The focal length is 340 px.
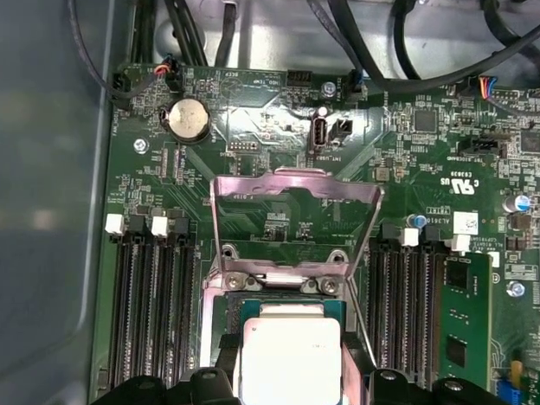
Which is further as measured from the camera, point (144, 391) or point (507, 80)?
point (507, 80)

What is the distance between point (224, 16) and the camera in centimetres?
19.8

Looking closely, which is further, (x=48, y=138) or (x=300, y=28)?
(x=300, y=28)

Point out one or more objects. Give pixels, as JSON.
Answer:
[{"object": "cpu cover", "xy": [294, 178]}]

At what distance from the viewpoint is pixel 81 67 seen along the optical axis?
0.492 ft

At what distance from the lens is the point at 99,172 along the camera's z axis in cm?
16.8

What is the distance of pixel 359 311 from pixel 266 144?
0.316ft

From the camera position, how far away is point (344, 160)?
0.177 meters

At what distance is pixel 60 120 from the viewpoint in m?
0.136

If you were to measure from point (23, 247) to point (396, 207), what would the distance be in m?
0.162

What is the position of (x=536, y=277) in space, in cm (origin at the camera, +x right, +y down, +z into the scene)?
(13.8, 3.9, 17.5)

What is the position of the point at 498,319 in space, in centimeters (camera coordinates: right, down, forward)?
(11.6, 6.0, 17.2)

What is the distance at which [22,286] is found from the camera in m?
0.118

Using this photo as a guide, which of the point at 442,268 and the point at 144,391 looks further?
the point at 442,268

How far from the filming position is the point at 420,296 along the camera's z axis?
0.549ft

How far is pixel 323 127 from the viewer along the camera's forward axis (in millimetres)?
165

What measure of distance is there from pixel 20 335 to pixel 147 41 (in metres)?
0.158

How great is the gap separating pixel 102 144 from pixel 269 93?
88 millimetres
